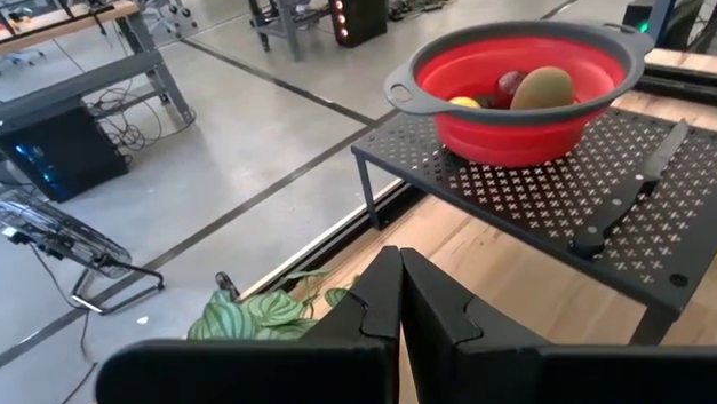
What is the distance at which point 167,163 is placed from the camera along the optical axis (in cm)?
254.5

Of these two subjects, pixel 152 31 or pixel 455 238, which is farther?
pixel 152 31

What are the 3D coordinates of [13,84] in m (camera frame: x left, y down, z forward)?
(2.772, -0.946, 2.989)

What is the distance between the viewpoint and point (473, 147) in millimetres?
329

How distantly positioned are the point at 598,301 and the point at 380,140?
287 mm

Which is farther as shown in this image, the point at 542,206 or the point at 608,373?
the point at 542,206

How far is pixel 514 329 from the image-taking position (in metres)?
0.060

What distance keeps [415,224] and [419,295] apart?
428 millimetres

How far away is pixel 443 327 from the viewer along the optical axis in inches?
2.46

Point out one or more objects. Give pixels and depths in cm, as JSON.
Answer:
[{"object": "black-handled knife", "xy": [635, 184], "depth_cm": 29.2}]

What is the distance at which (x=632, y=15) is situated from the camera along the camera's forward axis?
167.8 cm

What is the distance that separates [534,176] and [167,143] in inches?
114.50

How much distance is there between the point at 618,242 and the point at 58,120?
284.8 cm

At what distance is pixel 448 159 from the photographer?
14.83 inches

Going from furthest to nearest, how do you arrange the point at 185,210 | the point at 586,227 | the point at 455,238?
the point at 185,210 > the point at 455,238 > the point at 586,227

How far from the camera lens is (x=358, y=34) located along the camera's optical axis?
3.481 m

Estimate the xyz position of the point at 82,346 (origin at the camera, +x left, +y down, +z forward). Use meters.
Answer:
(1.128, 0.590, 1.507)

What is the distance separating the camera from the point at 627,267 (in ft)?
0.824
